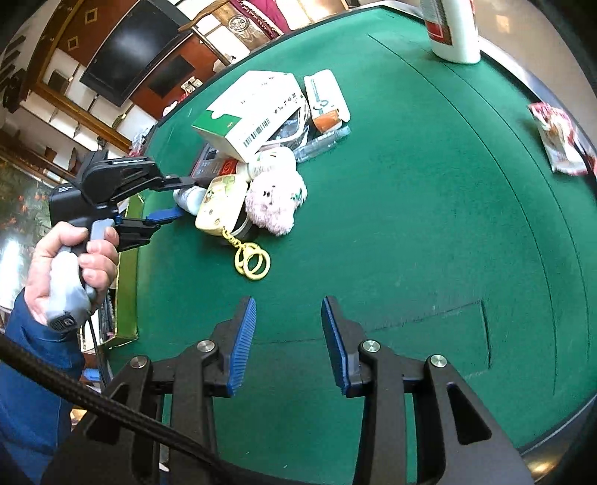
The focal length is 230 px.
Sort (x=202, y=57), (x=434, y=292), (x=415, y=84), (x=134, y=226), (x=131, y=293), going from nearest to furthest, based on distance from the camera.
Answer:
(x=434, y=292) → (x=415, y=84) → (x=134, y=226) → (x=131, y=293) → (x=202, y=57)

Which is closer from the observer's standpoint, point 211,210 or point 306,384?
point 306,384

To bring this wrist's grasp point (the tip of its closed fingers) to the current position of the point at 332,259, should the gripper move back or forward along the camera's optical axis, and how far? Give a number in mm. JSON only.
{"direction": "forward", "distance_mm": 58}

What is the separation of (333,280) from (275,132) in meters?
0.168

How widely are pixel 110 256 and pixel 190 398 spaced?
219 millimetres

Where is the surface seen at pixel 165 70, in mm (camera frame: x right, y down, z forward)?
(-1175, -1700, 1489)

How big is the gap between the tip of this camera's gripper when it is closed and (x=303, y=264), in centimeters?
7.3

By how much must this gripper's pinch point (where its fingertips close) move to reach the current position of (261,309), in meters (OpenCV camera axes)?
(-0.025, 0.022, 0.075)

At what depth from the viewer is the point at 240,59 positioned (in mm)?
476

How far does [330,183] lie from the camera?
211 millimetres

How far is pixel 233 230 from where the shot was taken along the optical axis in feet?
0.748

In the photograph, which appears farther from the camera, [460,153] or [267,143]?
[267,143]

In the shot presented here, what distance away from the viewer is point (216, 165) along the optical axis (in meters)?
0.273

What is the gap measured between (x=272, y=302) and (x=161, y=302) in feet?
0.640

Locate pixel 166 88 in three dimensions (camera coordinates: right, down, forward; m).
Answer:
(-1.227, -1.613, 1.691)

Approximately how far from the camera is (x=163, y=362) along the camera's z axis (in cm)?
7.0

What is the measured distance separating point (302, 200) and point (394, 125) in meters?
0.129

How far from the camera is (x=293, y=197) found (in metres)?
0.206

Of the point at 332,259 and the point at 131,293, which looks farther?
the point at 131,293

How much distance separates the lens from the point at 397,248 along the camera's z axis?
16.2 cm

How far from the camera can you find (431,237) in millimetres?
150

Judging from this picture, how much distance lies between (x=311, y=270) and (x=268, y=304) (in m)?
0.051

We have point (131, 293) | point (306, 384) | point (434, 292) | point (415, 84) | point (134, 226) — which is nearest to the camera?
point (434, 292)

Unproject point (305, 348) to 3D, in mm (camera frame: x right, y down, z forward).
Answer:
(15, 83, 172)

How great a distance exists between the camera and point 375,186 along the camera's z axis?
0.186 metres

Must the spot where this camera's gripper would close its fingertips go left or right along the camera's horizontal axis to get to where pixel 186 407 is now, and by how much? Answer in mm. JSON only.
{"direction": "left", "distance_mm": 30}

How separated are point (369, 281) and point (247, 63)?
0.612 meters
